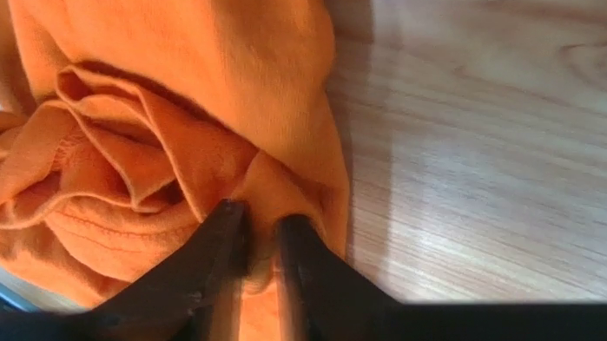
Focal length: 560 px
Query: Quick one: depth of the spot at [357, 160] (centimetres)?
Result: 15.1 cm
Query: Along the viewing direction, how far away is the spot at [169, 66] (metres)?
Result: 0.137 m
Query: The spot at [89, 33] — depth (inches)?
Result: 5.5 in
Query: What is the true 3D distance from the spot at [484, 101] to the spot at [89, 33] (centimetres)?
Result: 9.8 cm
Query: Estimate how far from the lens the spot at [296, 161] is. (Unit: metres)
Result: 0.137 m
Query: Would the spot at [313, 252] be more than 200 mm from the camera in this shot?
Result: no
